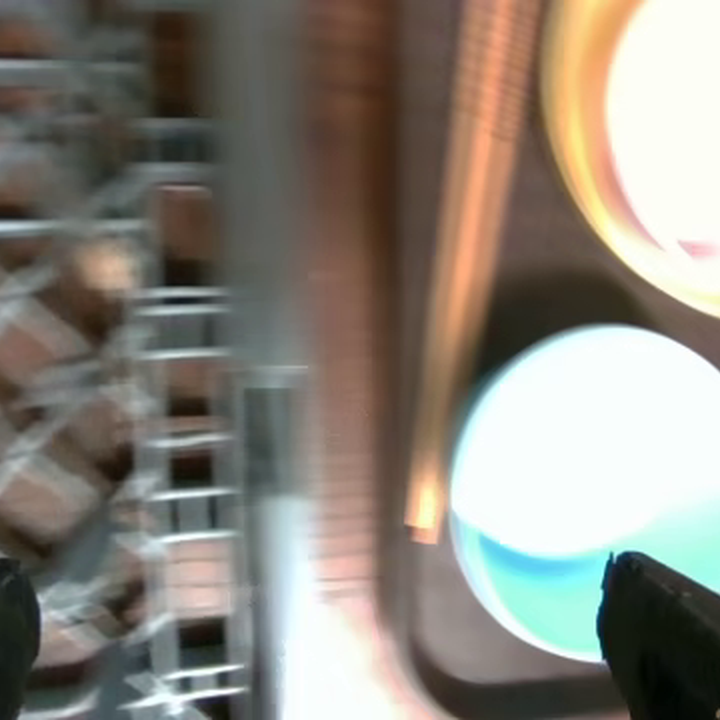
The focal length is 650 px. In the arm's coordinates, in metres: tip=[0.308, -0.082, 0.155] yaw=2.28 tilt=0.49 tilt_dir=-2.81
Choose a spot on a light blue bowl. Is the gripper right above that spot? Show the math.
Light blue bowl: at (609, 463)
Going straight down, the gripper lands at: (231, 448)
Offset right in the picture: about 0.163 m
Offset up in the picture: about -0.011 m
Picture right, in the arm's axes = (cos(yaw), sin(yaw)) = (cos(2.28), sin(2.28)) = (-0.651, 0.759)
Picture up, in the arm's axes = (-sin(yaw), cos(yaw)) = (-0.759, -0.651)
Move = offset right * picture right + offset up * picture up = 0.163 * (-0.651, 0.759) + (-0.011) * (-0.759, -0.651) = (-0.098, 0.131) m
Target = tip + move = (0.308, -0.082) + (-0.098, 0.131) = (0.210, 0.049) m
Length of the move = sqrt((-0.098)^2 + 0.131^2) = 0.164 m
Lined up (within 0.02 m)? 0.164 >= 0.02, so no
